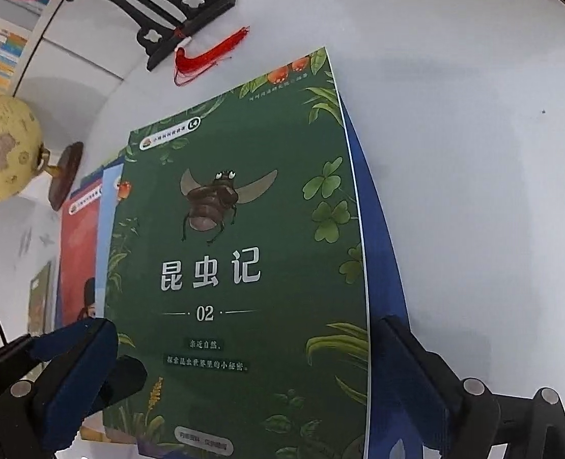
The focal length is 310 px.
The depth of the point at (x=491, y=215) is 10.6 cm.
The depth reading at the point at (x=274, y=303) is 13.2 cm.
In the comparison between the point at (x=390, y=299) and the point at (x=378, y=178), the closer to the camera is the point at (x=390, y=299).
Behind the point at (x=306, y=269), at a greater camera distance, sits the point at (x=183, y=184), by 5.3 cm.
